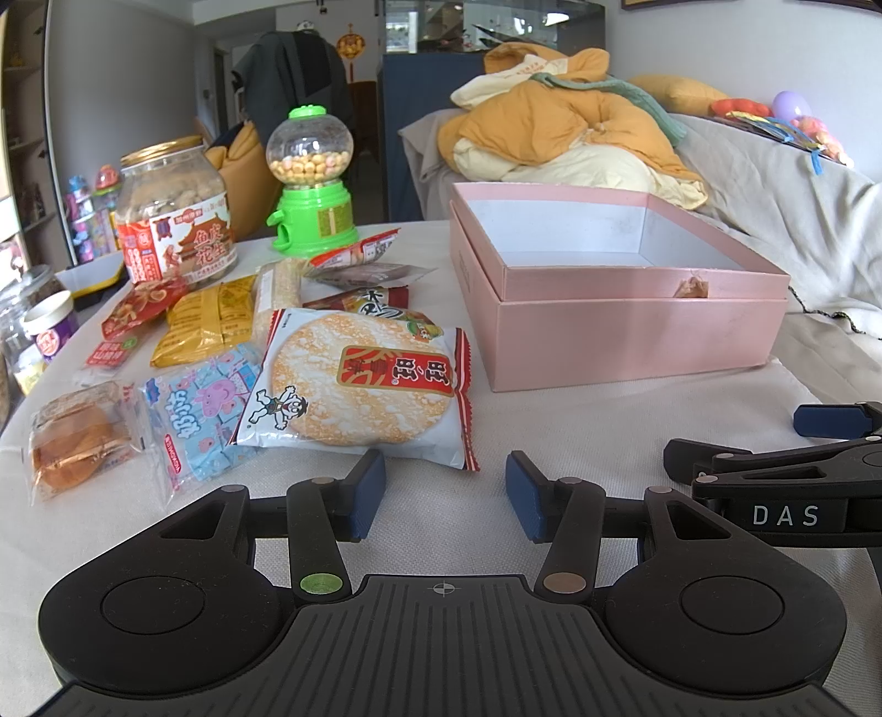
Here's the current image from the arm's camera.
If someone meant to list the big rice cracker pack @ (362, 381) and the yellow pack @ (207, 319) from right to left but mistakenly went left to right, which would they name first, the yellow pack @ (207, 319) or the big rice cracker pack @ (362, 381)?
the yellow pack
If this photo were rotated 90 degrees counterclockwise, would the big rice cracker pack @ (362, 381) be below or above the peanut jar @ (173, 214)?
above
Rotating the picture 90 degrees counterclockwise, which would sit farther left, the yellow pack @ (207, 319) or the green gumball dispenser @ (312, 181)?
the green gumball dispenser
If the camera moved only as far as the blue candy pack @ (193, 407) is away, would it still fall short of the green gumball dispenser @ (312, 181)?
yes
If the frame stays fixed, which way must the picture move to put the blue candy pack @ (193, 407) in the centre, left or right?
right
